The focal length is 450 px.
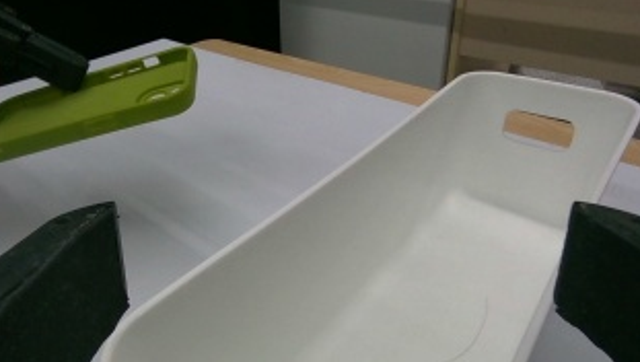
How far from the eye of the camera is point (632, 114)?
243 mm

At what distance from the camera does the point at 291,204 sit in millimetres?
177

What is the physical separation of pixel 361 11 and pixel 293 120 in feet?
4.380

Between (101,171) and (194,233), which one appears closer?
(194,233)

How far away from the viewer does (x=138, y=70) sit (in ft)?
1.027

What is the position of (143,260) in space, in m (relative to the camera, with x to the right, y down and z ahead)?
(-0.117, 0.052, 0.288)

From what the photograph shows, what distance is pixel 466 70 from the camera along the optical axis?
161.5 cm

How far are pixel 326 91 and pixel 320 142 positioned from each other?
126 mm

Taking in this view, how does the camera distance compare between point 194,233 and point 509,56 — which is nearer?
point 194,233

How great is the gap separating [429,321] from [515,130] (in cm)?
29.3

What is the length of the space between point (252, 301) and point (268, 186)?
7.47 inches

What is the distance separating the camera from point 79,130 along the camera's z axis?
260 millimetres

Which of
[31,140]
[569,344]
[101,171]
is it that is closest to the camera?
[569,344]

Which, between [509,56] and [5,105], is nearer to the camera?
[5,105]

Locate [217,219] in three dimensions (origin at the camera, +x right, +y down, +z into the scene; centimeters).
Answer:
(-7.6, 2.8, 32.4)

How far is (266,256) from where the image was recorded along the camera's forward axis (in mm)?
173

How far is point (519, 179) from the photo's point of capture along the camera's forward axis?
1.007 ft

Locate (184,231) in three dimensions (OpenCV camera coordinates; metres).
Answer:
(-0.097, 0.036, 0.313)

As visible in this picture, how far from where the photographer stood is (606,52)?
128.1cm

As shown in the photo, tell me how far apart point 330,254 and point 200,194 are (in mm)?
172

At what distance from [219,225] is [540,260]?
21.1 cm

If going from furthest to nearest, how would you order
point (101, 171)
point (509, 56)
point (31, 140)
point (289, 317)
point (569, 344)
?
point (509, 56) > point (101, 171) > point (31, 140) > point (569, 344) > point (289, 317)

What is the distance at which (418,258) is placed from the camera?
0.283 metres
